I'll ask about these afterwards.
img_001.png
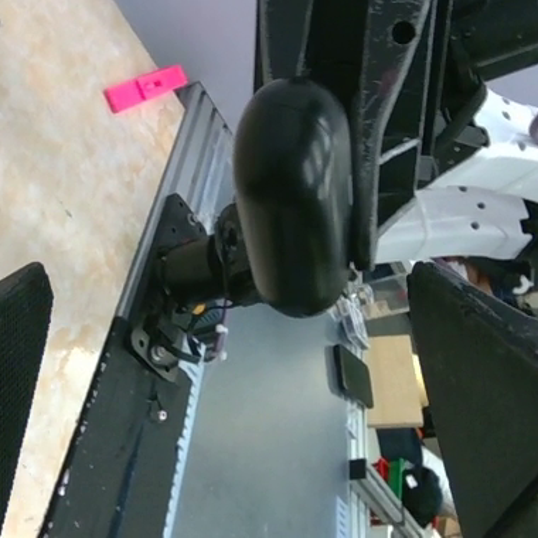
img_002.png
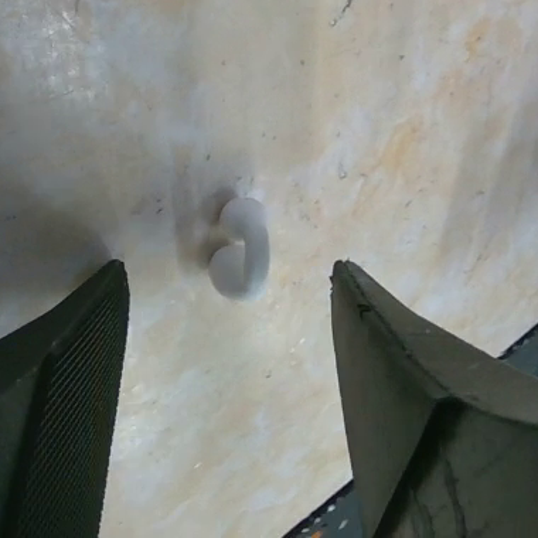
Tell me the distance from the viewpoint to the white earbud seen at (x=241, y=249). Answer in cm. 16.9
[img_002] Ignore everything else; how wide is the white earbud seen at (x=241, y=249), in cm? 1.4
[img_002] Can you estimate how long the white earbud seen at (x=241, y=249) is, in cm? 2.7
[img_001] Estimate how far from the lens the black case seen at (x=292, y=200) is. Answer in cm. 13.4
